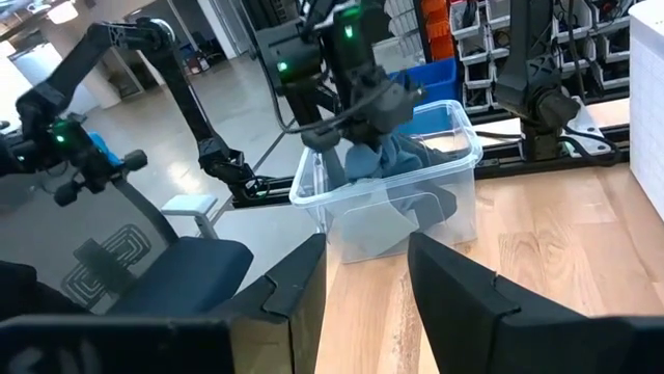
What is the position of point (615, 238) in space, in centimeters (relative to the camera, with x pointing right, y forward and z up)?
(34.0, 39.9, -5.9)

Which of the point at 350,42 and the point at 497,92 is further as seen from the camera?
the point at 497,92

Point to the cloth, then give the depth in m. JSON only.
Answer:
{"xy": [386, 161], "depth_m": 0.431}

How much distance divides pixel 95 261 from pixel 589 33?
251.1 centimetres

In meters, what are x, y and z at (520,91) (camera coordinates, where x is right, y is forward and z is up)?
(0.261, 0.464, 0.136)

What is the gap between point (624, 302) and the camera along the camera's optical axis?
341 millimetres

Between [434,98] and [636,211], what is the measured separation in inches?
71.29

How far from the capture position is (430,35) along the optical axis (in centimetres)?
238.7

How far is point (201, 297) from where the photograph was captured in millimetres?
1080

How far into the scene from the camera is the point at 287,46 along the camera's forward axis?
37.4cm

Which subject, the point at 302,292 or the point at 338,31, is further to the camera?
the point at 338,31

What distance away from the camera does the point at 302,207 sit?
45.1cm

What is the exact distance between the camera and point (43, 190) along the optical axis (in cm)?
110.6

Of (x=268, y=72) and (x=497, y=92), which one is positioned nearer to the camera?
(x=268, y=72)

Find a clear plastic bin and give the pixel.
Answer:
(455, 197)

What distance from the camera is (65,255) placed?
1.130 metres

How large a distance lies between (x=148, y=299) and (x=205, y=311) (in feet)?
0.838

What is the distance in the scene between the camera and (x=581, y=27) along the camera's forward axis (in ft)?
5.652

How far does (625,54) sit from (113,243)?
256.7 centimetres
